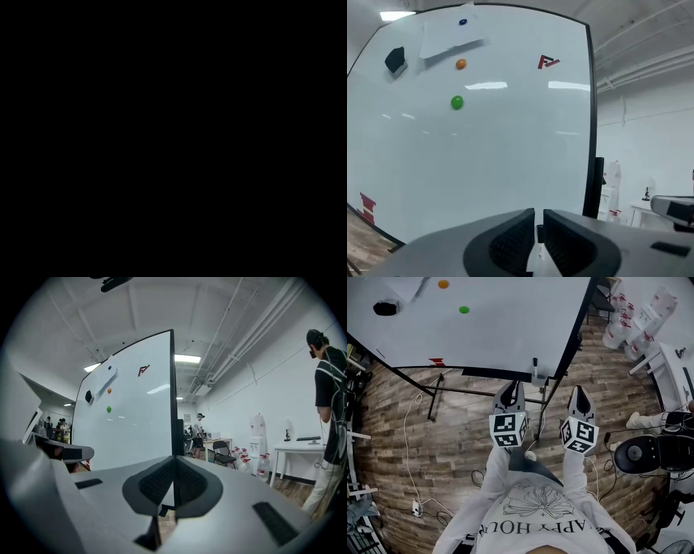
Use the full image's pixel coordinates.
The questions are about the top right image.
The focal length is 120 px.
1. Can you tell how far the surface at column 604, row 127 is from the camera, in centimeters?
242.5
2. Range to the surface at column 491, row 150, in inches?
10.6
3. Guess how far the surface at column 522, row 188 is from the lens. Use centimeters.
25.4
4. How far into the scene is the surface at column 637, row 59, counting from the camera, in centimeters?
164.8
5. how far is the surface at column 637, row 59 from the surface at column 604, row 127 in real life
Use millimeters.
1732
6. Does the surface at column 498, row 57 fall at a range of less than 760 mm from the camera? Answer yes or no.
Yes
